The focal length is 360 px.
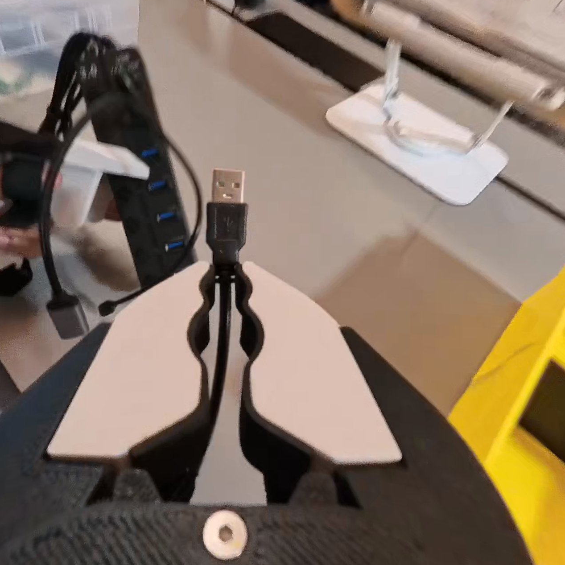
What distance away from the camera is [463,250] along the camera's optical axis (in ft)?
1.44

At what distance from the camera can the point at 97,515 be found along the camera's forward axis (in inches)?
1.90

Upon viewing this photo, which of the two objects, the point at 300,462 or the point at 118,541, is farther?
the point at 300,462

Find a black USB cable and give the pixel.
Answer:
(226,224)

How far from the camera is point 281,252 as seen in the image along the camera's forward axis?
37.0 cm

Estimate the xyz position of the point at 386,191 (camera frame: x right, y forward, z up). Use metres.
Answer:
(0.120, 0.466, 0.112)

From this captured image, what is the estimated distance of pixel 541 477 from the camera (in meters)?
0.31

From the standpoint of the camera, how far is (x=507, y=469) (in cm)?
30.5

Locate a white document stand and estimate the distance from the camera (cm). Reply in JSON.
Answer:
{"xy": [420, 145], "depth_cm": 51.9}

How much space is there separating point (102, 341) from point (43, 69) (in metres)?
0.49

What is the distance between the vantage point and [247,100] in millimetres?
509

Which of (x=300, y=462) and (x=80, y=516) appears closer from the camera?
(x=80, y=516)

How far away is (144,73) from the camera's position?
23.3cm

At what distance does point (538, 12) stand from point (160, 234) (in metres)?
0.38

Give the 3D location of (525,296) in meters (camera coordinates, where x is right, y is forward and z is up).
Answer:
(0.245, 0.420, -0.015)

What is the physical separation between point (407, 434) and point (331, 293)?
0.28m

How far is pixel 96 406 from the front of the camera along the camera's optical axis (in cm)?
6.8

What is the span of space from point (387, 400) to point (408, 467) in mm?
15

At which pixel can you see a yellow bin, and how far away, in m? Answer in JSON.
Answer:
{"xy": [563, 391], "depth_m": 0.278}

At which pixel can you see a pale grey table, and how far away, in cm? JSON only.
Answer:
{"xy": [286, 145], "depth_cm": 47.2}
